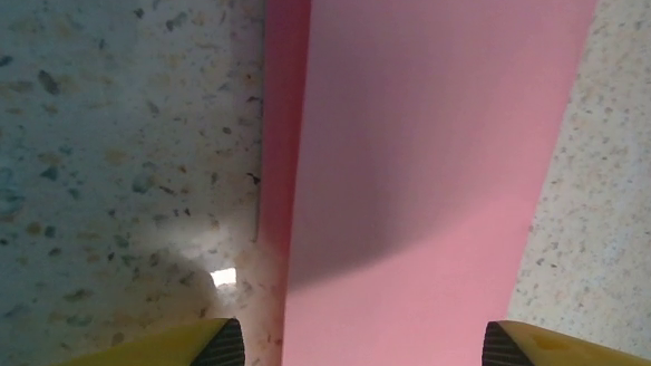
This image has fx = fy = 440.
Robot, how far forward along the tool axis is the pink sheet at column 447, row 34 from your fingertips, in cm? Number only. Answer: 4.0
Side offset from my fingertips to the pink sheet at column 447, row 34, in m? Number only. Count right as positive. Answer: +0.020
